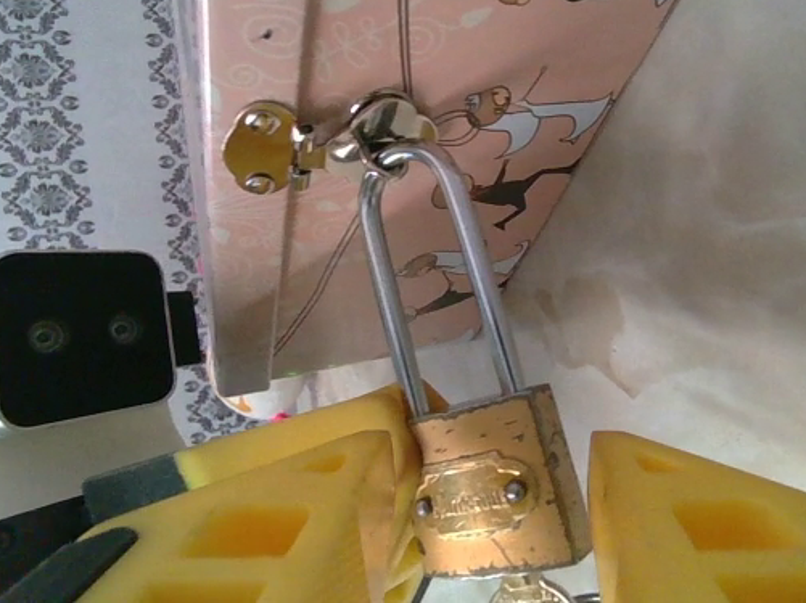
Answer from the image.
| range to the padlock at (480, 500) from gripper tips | 0.007 m |
